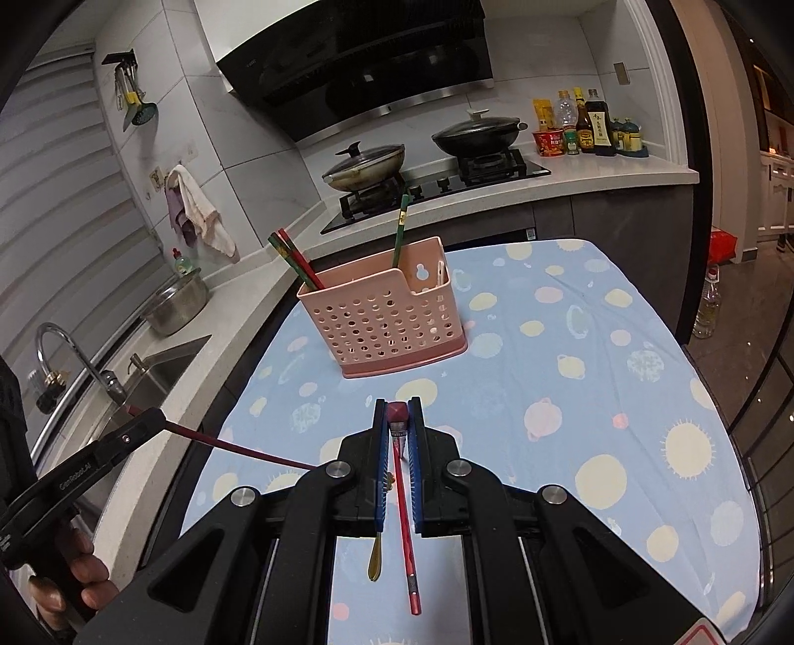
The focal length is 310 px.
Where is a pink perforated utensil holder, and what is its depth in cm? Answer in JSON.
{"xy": [384, 317], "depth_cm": 37.1}
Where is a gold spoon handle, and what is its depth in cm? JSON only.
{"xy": [375, 560], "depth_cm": 22.2}
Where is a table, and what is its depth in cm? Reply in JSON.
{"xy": [620, 372], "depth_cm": 28.3}
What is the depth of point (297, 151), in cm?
117.7
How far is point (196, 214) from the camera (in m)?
0.774
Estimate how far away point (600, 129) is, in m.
0.737
